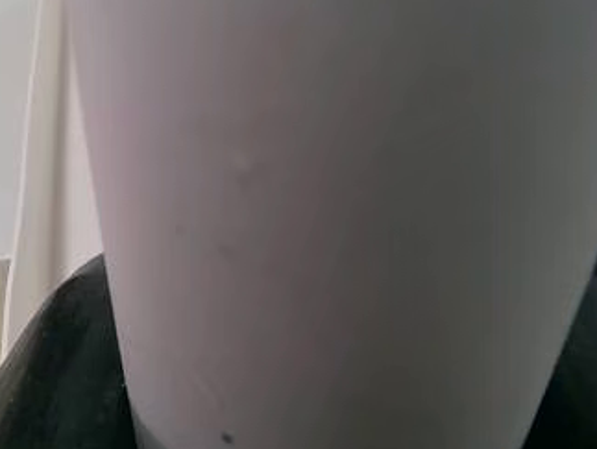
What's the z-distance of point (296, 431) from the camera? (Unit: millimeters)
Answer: 54
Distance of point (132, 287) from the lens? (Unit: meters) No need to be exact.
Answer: 0.05
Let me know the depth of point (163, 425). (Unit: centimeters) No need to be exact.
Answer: 6
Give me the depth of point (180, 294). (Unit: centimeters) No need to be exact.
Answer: 5
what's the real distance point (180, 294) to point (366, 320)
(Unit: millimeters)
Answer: 13
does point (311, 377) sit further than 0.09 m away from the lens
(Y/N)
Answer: N
